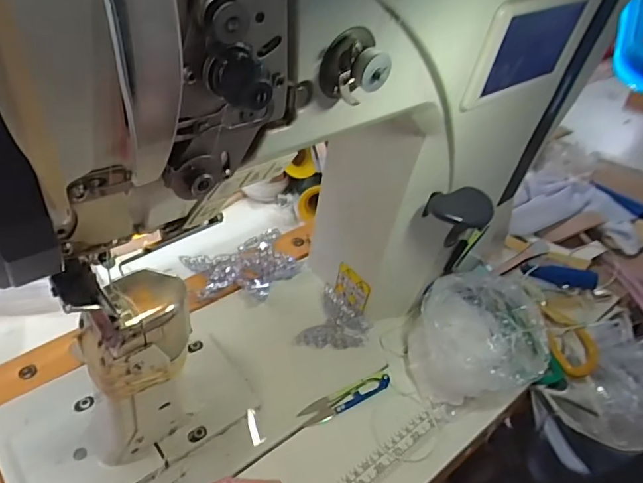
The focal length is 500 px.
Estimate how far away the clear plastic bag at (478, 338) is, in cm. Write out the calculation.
Edges: (406, 338), (547, 338)
True span ~ 15.2 cm
Span in pixels = 547 - 406 = 141 px
Distance from the camera = focal length * true span / span in pixels = 500 * 15.2 / 141 = 53.9 cm
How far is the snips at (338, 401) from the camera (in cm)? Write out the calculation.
Edges: (299, 416), (387, 372)
True span ~ 10.1 cm
Span in pixels = sqrt((387 - 299)**2 + (416 - 372)**2) = 98 px
Distance from the camera = focal length * true span / span in pixels = 500 * 10.1 / 98 = 51.5 cm
